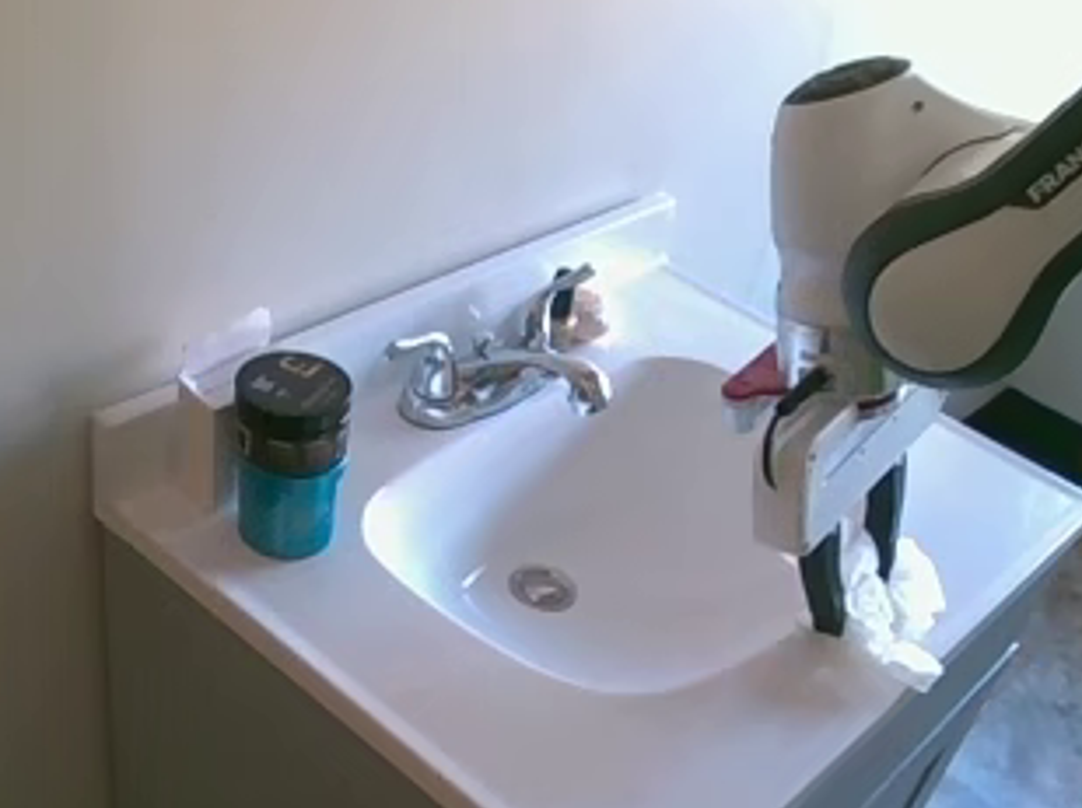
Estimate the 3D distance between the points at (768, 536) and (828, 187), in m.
0.199
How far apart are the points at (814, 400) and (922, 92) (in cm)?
17.4
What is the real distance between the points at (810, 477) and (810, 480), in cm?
0.2
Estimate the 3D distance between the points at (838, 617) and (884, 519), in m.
0.084
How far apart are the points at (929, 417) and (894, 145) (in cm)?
22.9
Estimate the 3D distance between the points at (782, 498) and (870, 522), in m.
0.166
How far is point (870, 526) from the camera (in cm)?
93.3
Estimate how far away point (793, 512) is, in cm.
79.3
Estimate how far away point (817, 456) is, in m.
0.792
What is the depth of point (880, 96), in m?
0.710
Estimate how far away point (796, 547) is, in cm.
80.5
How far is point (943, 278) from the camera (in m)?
0.639
